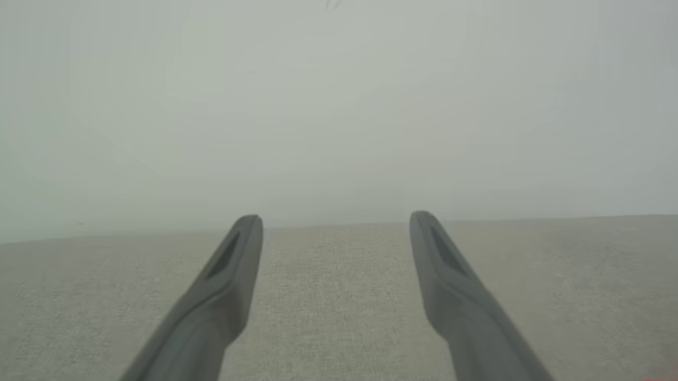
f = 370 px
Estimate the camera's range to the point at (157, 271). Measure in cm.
35.8 centimeters
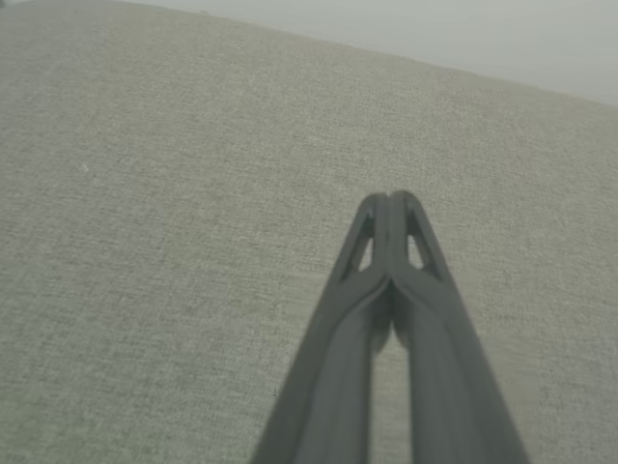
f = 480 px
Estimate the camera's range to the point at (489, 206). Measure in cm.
27.3 centimeters
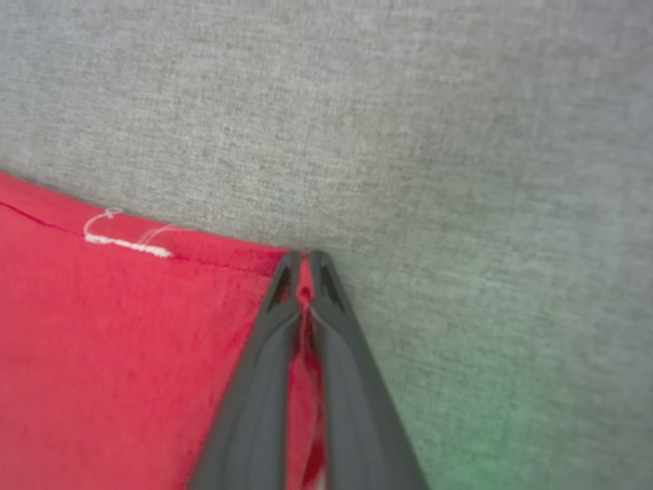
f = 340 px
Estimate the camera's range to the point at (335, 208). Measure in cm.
9.1 centimeters
